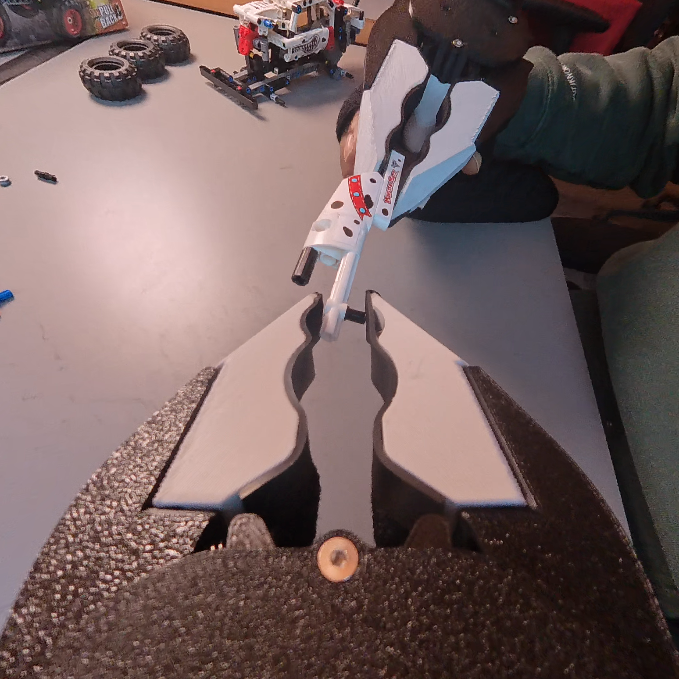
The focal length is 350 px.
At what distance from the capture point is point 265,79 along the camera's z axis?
1.361 feet

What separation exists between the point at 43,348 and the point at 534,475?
0.26 meters

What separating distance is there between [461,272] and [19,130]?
0.42 meters

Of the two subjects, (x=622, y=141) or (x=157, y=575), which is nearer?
(x=157, y=575)

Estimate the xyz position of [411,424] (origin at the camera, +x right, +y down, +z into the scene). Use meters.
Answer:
(0.016, 0.019, 0.079)

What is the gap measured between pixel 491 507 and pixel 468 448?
13 mm

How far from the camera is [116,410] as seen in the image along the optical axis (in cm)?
19.9

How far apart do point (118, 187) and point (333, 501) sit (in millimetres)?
306

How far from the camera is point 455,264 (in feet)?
0.96

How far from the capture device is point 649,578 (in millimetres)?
180

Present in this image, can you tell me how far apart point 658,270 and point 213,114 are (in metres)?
0.43

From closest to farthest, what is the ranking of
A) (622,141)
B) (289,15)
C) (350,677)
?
(350,677)
(622,141)
(289,15)

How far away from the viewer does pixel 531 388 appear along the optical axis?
233 millimetres

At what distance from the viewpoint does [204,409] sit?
0.275 ft

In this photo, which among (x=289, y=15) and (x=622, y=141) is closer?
(x=622, y=141)

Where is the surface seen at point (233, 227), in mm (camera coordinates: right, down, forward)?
(-86, -92, 292)

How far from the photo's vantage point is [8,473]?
0.18m

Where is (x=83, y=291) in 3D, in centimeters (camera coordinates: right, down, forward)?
(-17.0, -3.2, 24.1)

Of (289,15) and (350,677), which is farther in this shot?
(289,15)

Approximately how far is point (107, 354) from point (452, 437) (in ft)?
0.71

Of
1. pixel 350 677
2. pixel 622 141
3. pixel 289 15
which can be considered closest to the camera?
pixel 350 677

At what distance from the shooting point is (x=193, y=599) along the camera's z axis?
0.159 feet

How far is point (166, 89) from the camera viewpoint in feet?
1.34
